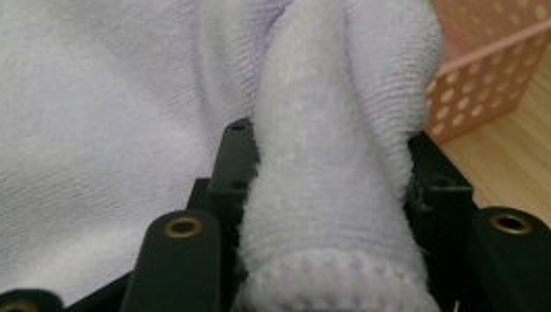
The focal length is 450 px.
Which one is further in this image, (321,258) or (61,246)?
(61,246)

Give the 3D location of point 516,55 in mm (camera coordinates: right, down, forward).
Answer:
(135, -57, 248)

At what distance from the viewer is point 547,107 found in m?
0.307

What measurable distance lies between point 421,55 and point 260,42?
3.7 centimetres

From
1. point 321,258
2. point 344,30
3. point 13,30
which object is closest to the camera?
point 321,258

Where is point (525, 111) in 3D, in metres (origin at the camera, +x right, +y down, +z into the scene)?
(0.172, -0.031, 0.306)

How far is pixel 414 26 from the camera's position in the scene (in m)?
0.094

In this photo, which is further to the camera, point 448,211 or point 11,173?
point 11,173

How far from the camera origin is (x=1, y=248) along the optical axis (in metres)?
0.107

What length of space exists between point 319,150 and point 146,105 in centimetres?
7.0

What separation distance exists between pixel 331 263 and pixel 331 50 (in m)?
0.046

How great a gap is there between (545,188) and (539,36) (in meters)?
0.092

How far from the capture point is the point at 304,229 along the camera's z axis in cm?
6.6

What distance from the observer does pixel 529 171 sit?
280 millimetres

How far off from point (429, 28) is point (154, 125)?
7.6cm

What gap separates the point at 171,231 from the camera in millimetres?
72

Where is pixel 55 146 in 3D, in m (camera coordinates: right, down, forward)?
(-0.054, -0.002, 0.111)

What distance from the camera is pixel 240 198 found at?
3.03 inches

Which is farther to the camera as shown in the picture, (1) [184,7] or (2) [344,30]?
(1) [184,7]

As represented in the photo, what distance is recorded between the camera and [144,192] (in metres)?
0.118

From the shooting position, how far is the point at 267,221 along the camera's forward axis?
6.9 centimetres

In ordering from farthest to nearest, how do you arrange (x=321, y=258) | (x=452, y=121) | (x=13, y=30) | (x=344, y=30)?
(x=452, y=121), (x=13, y=30), (x=344, y=30), (x=321, y=258)
